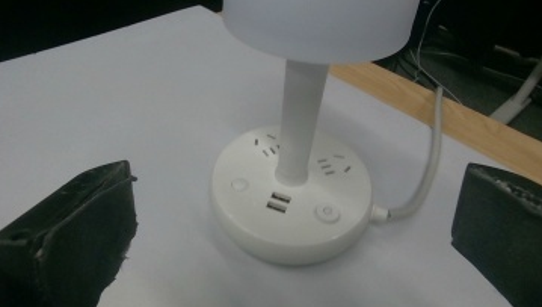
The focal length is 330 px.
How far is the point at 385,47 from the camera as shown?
0.428 feet

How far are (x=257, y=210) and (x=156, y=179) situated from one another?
10.1 cm

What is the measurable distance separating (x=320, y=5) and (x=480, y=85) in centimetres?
181.3

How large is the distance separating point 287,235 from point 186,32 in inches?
14.13

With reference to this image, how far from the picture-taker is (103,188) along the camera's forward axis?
0.07 m

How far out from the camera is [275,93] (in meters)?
0.36

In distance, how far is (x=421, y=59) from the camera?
5.774 feet

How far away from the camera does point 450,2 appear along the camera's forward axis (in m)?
1.57

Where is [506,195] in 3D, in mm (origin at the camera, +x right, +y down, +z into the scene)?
(52, 9, 73)

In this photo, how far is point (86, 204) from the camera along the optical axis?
65 millimetres

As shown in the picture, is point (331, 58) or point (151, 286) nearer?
point (331, 58)

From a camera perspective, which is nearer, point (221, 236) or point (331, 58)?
point (331, 58)

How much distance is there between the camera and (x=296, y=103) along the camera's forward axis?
0.597 ft

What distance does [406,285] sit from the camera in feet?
0.70

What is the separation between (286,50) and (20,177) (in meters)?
0.25

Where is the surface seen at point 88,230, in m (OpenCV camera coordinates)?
(-0.037, 0.016, 0.065)

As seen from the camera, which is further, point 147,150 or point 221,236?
point 147,150

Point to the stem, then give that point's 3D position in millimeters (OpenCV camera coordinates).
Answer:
[301,117], at (17, -21, 188)

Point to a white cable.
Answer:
(432,158)
